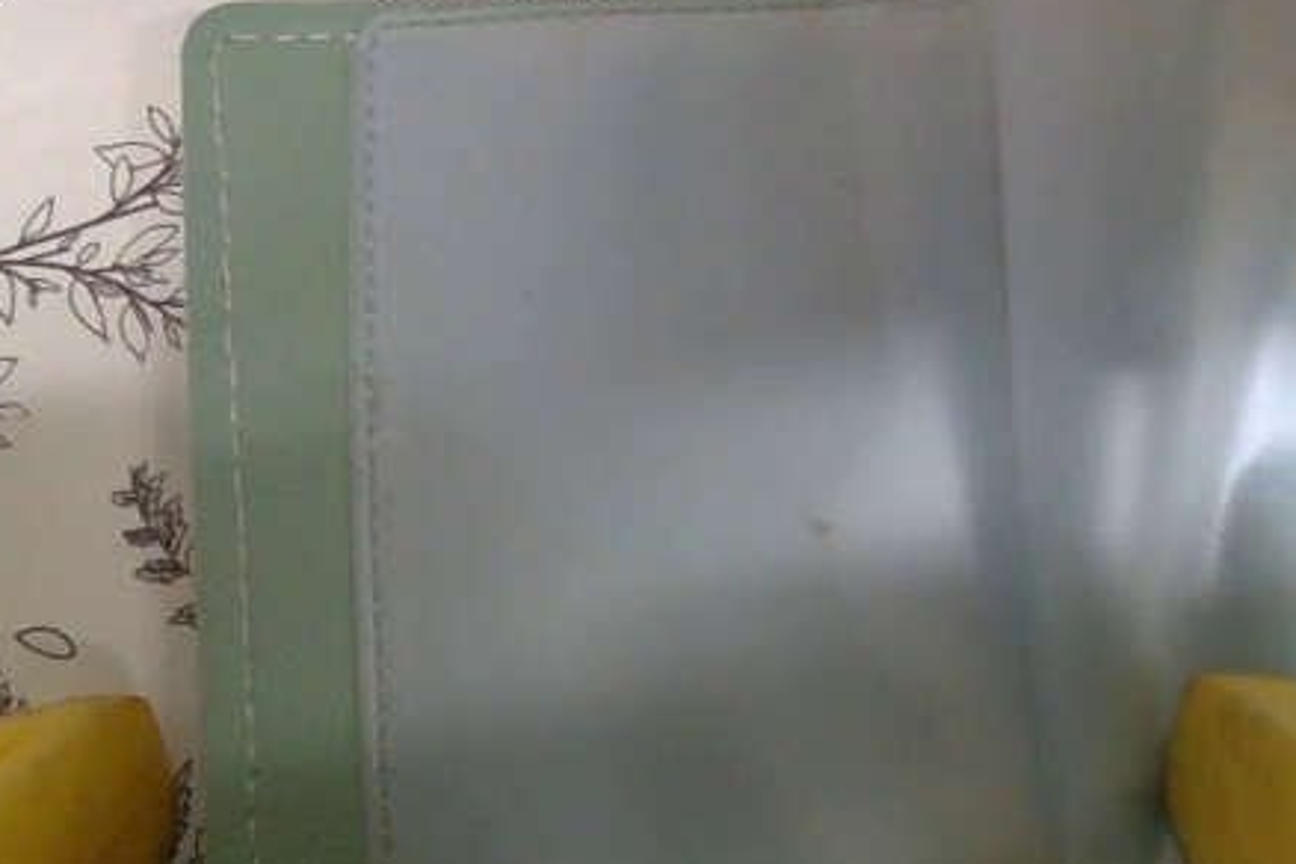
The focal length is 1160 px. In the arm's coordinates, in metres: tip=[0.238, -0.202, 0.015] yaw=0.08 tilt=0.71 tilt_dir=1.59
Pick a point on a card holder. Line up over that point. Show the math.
Card holder: at (279, 492)
Where the gripper would land: (665, 737)
Offset right in the image ≈ -0.031 m
Offset up in the image ≈ 0.020 m
Image right, in the arm's axes = (cos(yaw), sin(yaw)) = (cos(0.08), sin(0.08)) = (0.997, 0.080)
Image up, in the arm's axes = (-sin(yaw), cos(yaw)) = (-0.080, 0.997)
Move = offset right × image right + offset up × image up = -0.031 × (0.997, 0.080) + 0.020 × (-0.080, 0.997) = (-0.033, 0.017) m
Goal = tip + move = (0.238, -0.202) + (-0.033, 0.017) = (0.205, -0.185) m
Length of the move = √((-0.033)² + 0.017²) = 0.037 m
Lined up already (within 0.02 m)? 0.037 ≥ 0.02, so no
